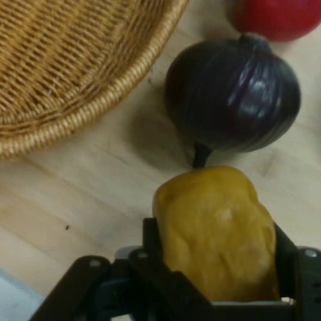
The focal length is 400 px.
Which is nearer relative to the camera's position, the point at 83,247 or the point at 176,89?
the point at 176,89

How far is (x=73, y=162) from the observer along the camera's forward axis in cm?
28.6

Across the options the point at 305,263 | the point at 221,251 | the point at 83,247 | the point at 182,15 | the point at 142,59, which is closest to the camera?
the point at 305,263

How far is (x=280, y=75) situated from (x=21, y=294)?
0.693ft

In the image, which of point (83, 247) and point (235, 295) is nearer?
point (235, 295)

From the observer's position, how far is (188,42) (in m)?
0.310

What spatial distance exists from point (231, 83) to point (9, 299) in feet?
0.643

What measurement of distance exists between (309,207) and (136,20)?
0.184 metres

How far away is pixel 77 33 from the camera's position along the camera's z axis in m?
0.304

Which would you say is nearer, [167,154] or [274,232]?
[274,232]

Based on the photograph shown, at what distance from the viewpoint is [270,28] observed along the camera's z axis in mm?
283

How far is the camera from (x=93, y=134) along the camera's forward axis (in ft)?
0.954

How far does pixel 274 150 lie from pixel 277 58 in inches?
2.99

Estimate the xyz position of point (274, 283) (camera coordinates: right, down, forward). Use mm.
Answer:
(41, 44, 146)

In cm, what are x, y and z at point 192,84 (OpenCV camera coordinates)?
(1.8, -4.3, 23.0)

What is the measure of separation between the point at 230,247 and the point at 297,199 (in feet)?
0.494

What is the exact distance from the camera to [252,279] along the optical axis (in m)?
0.145

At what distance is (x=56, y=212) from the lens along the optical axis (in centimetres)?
27.7

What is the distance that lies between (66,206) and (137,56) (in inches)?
4.59

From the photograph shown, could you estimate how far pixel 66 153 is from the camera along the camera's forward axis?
0.942 feet

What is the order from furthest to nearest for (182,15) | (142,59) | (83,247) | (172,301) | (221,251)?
(182,15), (83,247), (142,59), (221,251), (172,301)

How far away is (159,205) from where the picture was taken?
0.170 metres

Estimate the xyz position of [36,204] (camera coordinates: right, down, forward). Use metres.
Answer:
(-0.086, 0.031, 0.278)
